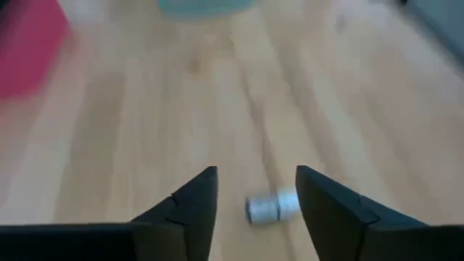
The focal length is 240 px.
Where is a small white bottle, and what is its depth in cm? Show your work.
Pixel: (272, 206)
Edges: (269, 193), (275, 222)
Size in pixels = √((275 - 269)² + (222 - 193)²) = 30 px
Physical size ≈ 2.4 cm
Distance from the camera = focal length × physical size / size in pixels = 240 × 2.4 / 30 = 19.2 cm
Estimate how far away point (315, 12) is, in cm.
33.5
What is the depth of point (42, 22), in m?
0.306
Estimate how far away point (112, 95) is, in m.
0.272
